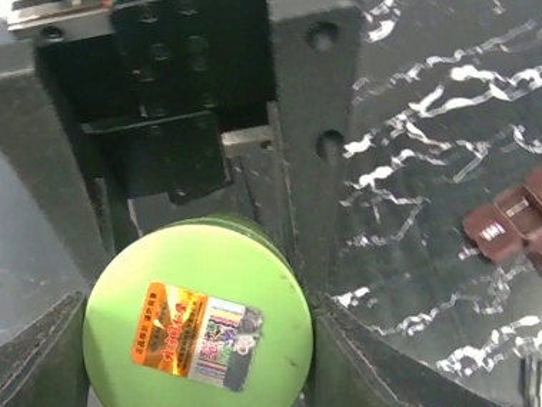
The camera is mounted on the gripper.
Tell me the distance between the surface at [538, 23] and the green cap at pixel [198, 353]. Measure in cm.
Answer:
52.5 cm.
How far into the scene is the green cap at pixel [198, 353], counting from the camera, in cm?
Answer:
13.2 cm.
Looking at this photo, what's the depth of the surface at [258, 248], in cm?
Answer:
13.2 cm.
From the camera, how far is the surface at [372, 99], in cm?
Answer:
59.0 cm.
